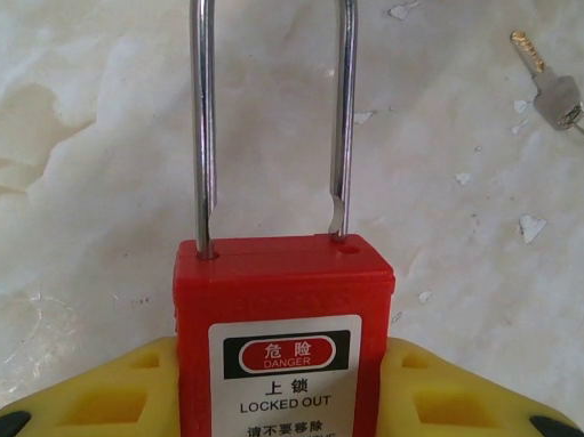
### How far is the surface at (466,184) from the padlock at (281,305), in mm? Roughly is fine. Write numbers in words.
one hundred fifty-one millimetres

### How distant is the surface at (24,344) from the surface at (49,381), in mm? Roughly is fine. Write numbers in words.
sixteen millimetres

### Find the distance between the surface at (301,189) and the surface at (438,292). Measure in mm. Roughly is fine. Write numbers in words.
seventy-six millimetres

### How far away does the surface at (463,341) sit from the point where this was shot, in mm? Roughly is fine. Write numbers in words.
two hundred one millimetres

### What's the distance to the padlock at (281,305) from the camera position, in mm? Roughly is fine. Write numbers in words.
seventy-nine millimetres

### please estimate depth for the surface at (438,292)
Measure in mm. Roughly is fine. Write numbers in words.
one hundred ninety-seven millimetres

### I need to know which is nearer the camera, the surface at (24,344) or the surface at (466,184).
the surface at (24,344)

